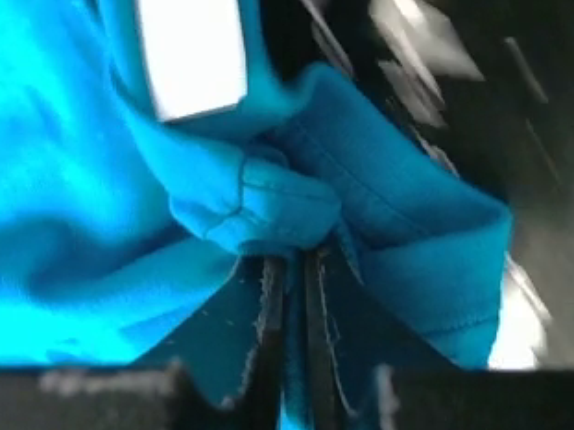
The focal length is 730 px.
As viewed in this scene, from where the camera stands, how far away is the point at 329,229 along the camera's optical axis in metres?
0.134

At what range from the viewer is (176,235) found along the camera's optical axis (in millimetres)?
155

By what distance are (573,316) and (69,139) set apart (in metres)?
0.109

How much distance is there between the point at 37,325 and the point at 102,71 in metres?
0.067

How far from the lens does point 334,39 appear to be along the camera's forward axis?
0.128m

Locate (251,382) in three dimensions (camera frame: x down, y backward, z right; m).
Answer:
(0.016, -0.074, -0.003)

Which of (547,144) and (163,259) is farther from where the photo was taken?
(163,259)

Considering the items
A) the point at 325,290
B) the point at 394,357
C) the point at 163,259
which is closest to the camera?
the point at 394,357

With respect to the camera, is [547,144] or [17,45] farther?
[17,45]

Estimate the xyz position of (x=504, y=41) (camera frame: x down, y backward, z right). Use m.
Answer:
(-0.029, -0.118, 0.037)

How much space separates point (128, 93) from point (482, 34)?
0.216ft

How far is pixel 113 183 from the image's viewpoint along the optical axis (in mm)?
153

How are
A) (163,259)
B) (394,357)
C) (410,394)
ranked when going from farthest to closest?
(163,259) → (394,357) → (410,394)

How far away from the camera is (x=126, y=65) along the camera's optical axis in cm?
13.3

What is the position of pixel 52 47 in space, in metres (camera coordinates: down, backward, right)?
(-0.034, -0.146, -0.048)

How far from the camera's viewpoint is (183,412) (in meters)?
0.037

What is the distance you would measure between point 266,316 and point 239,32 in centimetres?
5.2

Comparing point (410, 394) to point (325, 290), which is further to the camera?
point (325, 290)

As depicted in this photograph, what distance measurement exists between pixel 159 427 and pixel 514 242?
115 millimetres

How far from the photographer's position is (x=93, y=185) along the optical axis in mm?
155

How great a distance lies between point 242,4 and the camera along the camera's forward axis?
0.403 ft

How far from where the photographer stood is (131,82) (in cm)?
13.5

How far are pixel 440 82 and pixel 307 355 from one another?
0.062m
